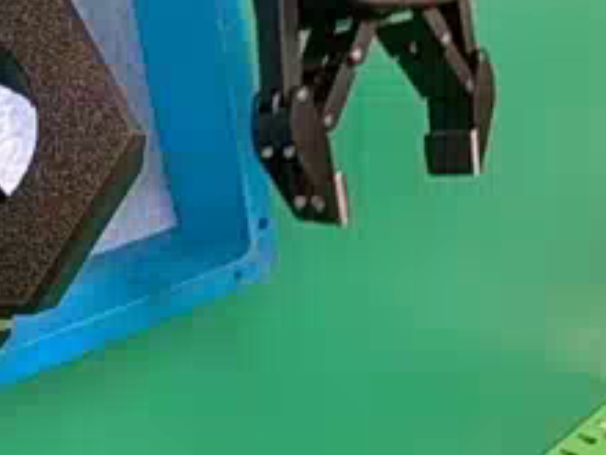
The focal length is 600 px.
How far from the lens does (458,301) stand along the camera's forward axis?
68.8cm

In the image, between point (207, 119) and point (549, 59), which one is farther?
point (549, 59)

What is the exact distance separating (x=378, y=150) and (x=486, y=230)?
20.1cm

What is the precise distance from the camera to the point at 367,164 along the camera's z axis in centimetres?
56.5

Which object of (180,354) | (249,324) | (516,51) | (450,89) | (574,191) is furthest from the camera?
(574,191)

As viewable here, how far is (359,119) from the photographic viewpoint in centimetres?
55.0

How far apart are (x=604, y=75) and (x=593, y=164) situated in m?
0.111

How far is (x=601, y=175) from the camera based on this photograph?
83.6 cm

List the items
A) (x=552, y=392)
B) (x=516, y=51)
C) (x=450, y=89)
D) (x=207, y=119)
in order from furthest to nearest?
1. (x=552, y=392)
2. (x=516, y=51)
3. (x=207, y=119)
4. (x=450, y=89)

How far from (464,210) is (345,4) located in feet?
1.576

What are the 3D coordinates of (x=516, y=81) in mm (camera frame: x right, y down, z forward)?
(231, -159, 684)

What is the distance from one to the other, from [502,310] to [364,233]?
10.62 inches

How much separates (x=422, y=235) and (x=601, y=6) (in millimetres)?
385

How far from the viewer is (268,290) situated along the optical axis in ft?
1.693

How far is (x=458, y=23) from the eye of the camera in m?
0.269

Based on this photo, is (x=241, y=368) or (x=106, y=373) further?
(x=241, y=368)

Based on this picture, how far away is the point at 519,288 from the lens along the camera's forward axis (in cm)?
76.0

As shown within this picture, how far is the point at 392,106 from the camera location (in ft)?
1.879

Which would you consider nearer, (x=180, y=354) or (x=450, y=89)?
(x=450, y=89)

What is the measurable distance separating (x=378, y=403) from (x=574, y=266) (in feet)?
1.225

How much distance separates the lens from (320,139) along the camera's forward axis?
0.742ft

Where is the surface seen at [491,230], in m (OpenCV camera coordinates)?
(0.214, 0.004, 0.704)

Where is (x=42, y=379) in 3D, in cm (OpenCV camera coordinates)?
(-18.6, 10.8, 40.3)
